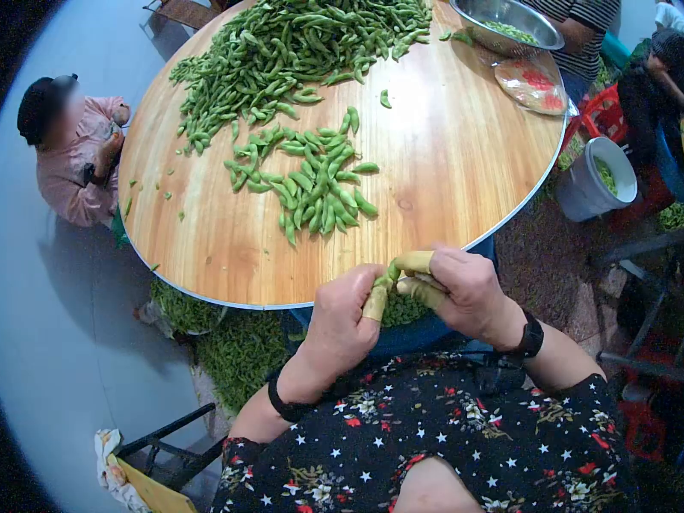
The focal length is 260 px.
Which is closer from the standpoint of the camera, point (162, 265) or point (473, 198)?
point (473, 198)

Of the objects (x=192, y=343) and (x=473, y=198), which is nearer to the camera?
(x=473, y=198)

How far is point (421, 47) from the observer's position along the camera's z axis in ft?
1.199

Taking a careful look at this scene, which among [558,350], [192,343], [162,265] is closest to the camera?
[558,350]

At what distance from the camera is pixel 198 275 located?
1.218 feet

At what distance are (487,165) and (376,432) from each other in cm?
35.4

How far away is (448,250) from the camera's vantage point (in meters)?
0.209

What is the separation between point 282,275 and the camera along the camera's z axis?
1.111 ft

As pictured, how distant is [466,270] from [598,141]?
111.2cm

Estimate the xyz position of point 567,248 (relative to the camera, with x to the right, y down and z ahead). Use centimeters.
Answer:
(105.1, -4.2, 89.6)

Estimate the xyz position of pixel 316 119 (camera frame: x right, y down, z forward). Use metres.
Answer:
(-0.044, -0.212, 0.368)

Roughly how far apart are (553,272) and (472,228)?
39.53 inches

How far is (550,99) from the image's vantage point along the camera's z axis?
0.911ft

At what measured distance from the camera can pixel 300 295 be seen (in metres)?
0.329

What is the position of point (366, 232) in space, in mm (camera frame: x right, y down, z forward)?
(31, -30, 325)

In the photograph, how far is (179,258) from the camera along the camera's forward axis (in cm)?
38.6

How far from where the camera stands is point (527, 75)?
290 millimetres

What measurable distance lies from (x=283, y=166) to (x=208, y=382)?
1305 millimetres

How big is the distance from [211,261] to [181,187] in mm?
171

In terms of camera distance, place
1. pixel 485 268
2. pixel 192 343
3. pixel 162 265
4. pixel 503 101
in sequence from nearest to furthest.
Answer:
pixel 485 268 → pixel 503 101 → pixel 162 265 → pixel 192 343

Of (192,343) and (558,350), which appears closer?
(558,350)

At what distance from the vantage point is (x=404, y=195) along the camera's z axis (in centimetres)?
32.1

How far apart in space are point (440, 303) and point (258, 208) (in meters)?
0.273
